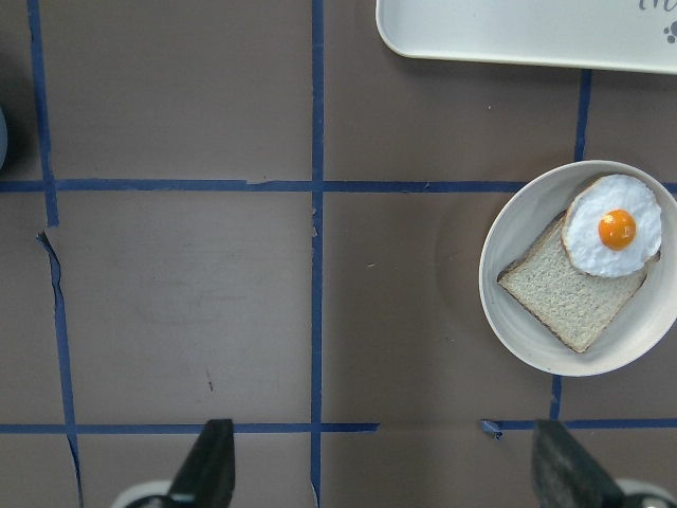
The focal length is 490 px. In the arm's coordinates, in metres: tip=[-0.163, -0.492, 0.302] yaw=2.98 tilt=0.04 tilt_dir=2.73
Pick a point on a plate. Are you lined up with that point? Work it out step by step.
Plate: at (642, 322)
Spot straight below the gripper: (343, 276)
Gap right in the picture ≈ 0.288 m
Gap up in the picture ≈ -0.052 m
Picture right, in the arm's axes = (cos(yaw), sin(yaw)) = (cos(2.98), sin(2.98)) = (-0.987, 0.161)
Picture up, in the arm's axes = (-sin(yaw), cos(yaw)) = (-0.161, -0.987)
Move = gap right · picture right + gap up · picture up = 0.288 · (-0.987, 0.161) + (-0.052) · (-0.161, -0.987) = (-0.276, 0.098) m
New position = tip + move = (-0.163, -0.492) + (-0.276, 0.098) = (-0.439, -0.394) m
Length of the move = √((-0.276)² + 0.098²) = 0.293 m
Lined up (within 0.02 m)? 0.293 ≥ 0.02, so no
